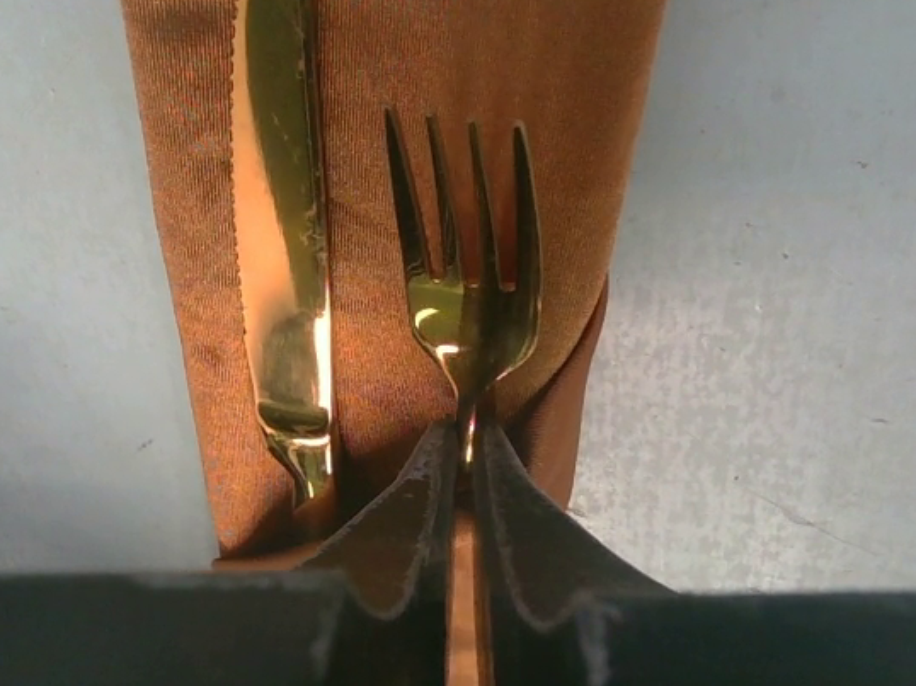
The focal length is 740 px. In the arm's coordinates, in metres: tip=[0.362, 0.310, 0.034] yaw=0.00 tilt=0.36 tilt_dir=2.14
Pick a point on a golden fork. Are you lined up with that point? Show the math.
Golden fork: pixel (474, 317)
Where the gripper would land: (482, 380)
Offset right in the picture ≈ 0.001 m
Offset up in the picture ≈ 0.023 m
Picture right, in the arm's axes = (cos(yaw), sin(yaw)) = (cos(0.00), sin(0.00)) = (1.000, 0.000)
Picture up, in the arm's axes = (-sin(yaw), cos(yaw)) = (0.000, 1.000)
Move = offset right × picture right + offset up × picture up = 0.001 × (1.000, 0.000) + 0.023 × (0.000, 1.000) = (0.001, 0.023) m
New position = tip + move = (0.362, 0.310) + (0.001, 0.023) = (0.363, 0.333) m
Distance to move = √(0.001² + 0.023²) = 0.023 m
Lined up (within 0.02 m)? 0.023 ≥ 0.02, so no
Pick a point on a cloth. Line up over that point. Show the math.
Cloth: pixel (489, 33)
Where the gripper would land: (482, 380)
Offset right in the picture ≈ 0.003 m
Offset up in the picture ≈ 0.075 m
Picture right, in the arm's axes = (cos(yaw), sin(yaw)) = (cos(0.00), sin(0.00)) = (1.000, 0.000)
Picture up, in the arm's axes = (-sin(yaw), cos(yaw)) = (0.000, 1.000)
Move = offset right × picture right + offset up × picture up = 0.003 × (1.000, 0.000) + 0.075 × (0.000, 1.000) = (0.003, 0.075) m
New position = tip + move = (0.362, 0.310) + (0.003, 0.075) = (0.365, 0.385) m
Distance to move = √(0.003² + 0.075²) = 0.075 m
Lined up already (within 0.02 m)? 0.075 ≥ 0.02, so no
